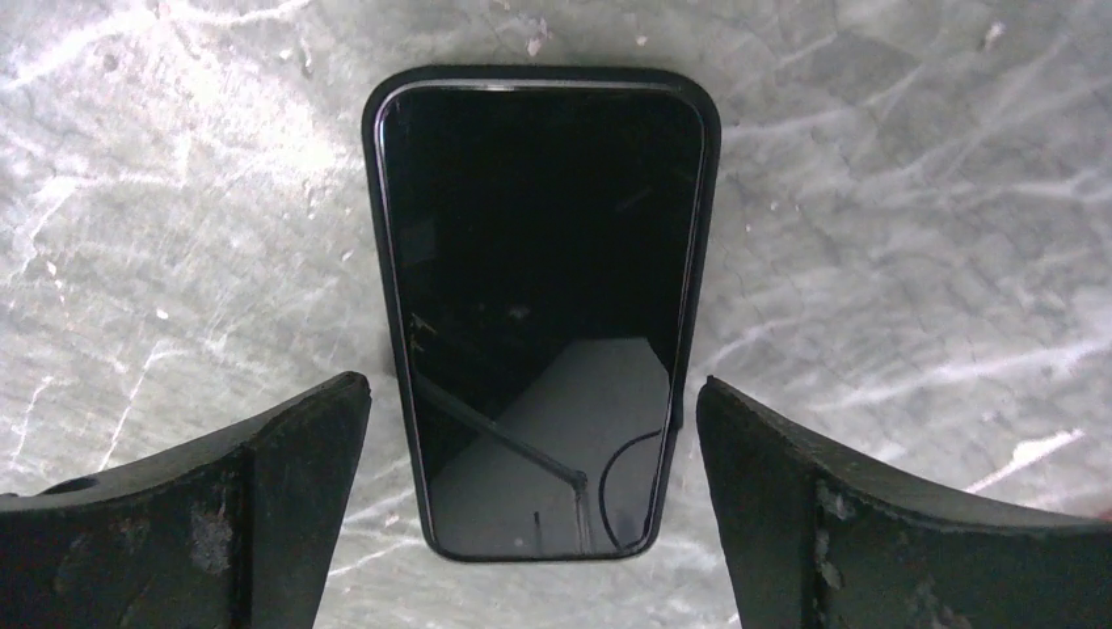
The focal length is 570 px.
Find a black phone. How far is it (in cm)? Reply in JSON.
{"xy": [542, 167], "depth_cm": 12.1}
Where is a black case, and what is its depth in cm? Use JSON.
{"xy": [554, 77], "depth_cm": 11.2}
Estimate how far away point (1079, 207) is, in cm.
14.0
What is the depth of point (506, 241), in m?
0.13
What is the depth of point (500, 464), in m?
0.17
